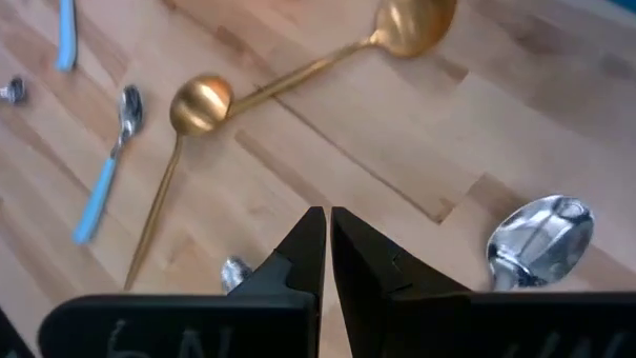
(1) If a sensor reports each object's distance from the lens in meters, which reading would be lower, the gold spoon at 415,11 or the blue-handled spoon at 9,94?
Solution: The gold spoon.
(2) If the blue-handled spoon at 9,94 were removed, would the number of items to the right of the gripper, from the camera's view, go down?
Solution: No.
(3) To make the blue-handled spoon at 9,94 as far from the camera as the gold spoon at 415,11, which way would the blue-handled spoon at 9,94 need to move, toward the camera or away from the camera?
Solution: Toward the camera.
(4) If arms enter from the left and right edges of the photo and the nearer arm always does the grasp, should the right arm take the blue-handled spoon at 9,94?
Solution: No.
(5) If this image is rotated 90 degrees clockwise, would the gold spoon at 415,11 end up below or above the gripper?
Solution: Below.
